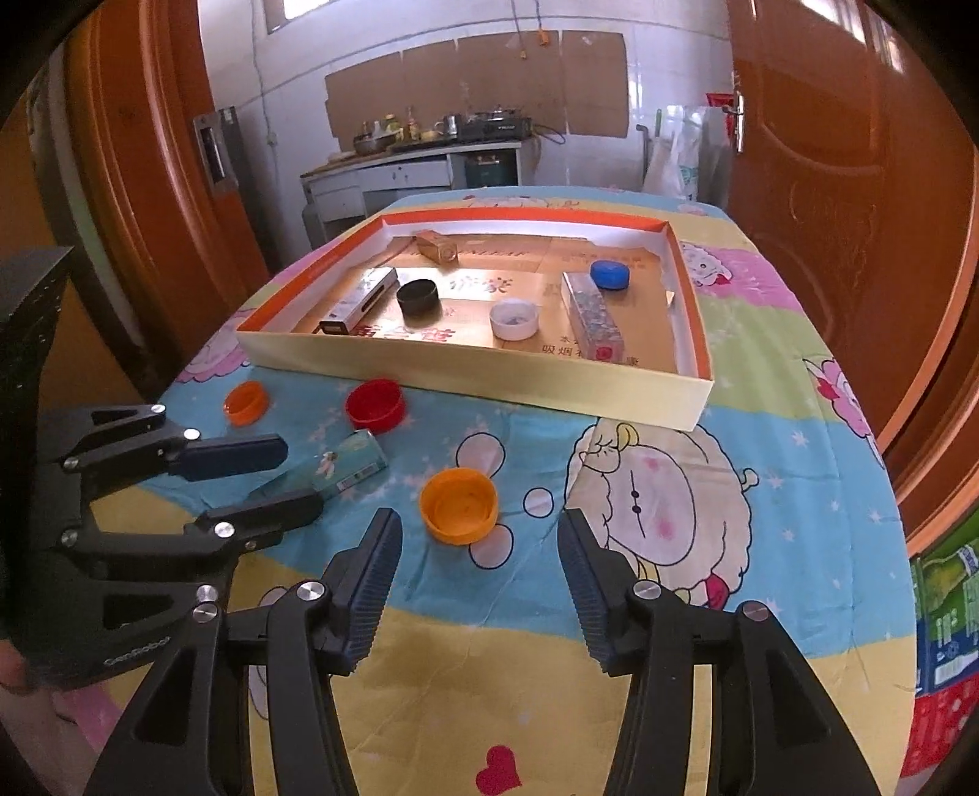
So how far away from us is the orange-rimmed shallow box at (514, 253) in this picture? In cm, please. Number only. 30.8
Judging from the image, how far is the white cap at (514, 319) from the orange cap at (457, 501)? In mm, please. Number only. 126
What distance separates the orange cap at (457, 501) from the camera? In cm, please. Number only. 14.5
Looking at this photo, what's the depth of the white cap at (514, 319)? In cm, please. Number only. 22.5
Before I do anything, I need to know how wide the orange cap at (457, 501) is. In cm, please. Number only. 3.0
